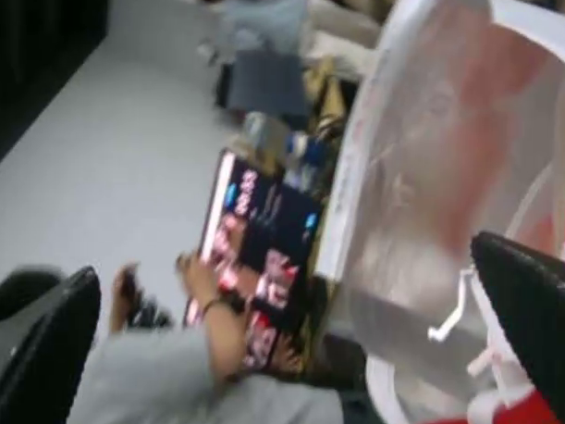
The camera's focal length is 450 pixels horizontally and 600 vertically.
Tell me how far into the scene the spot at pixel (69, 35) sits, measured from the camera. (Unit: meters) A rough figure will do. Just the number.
5.51
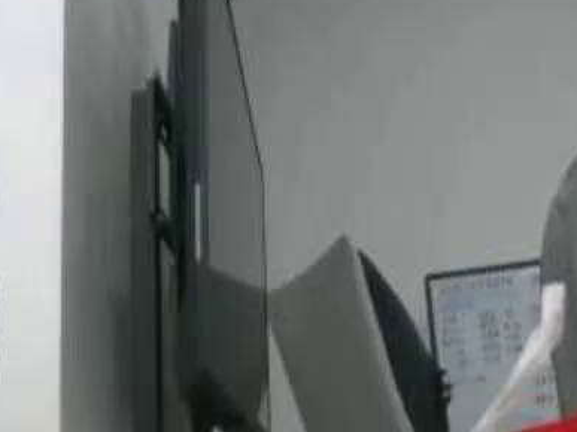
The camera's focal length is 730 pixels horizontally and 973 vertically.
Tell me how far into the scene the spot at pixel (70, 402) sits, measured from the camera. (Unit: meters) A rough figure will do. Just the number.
1.06
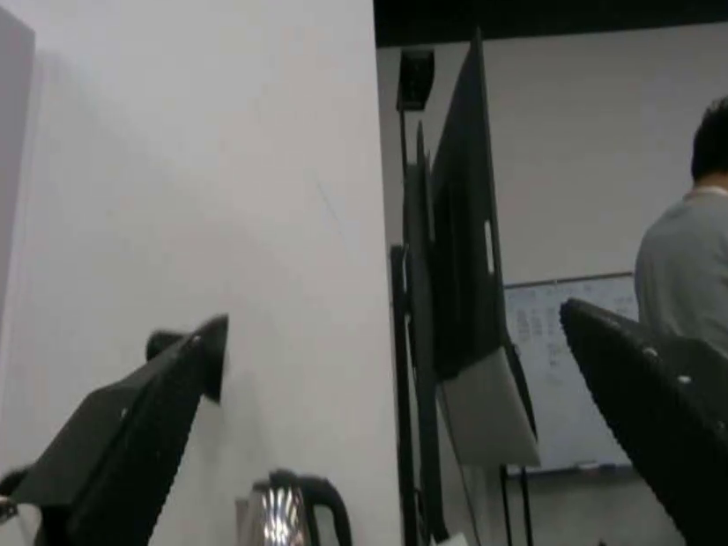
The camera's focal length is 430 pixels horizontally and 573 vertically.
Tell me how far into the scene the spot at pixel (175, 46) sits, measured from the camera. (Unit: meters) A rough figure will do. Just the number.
1.12
